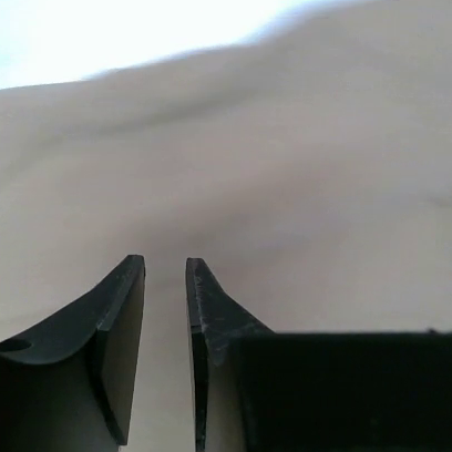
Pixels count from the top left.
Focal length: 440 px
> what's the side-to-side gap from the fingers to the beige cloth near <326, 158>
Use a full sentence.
Measured sideways from the fingers, the position of the beige cloth near <326, 158> is 8.1 cm right.
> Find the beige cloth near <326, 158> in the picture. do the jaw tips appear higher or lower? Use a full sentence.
The jaw tips are lower in the picture.
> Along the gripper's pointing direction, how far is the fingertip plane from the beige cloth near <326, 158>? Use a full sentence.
Only counting the approach direction, the beige cloth near <326, 158> is forward of the fingertip plane by 8.5 cm.
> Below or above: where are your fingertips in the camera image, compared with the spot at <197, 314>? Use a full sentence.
The fingertips appear above the spot at <197, 314> in the camera image.
